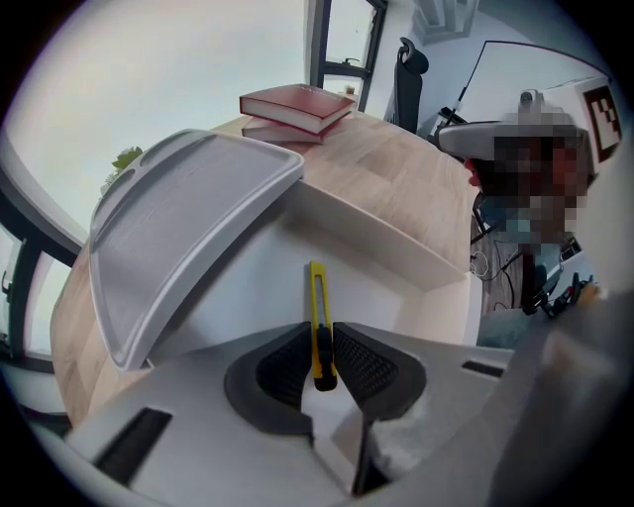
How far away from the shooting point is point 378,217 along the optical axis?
0.192 metres

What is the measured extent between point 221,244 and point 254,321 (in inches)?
2.89

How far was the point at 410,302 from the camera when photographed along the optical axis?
127 millimetres

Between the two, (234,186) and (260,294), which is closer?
(234,186)

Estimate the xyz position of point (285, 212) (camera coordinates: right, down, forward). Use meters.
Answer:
(-0.036, -0.043, 0.156)

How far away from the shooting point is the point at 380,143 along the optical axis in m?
0.303

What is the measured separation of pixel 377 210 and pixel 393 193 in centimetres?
5.7

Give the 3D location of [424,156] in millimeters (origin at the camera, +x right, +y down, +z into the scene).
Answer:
(276, -249, 303)

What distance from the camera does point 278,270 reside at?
0.132 m

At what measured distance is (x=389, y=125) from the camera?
384 millimetres

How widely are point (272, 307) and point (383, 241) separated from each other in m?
0.107

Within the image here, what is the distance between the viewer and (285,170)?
9.7 centimetres

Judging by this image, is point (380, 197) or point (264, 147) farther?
point (380, 197)

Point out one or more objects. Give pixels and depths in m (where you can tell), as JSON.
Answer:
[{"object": "open white box", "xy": [396, 258], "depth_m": 0.122}, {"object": "yellow utility knife", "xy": [315, 320]}]

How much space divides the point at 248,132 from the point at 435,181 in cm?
40.4

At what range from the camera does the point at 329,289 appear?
0.129 m

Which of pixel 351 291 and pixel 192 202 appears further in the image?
pixel 351 291

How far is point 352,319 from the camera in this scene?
11.9 centimetres
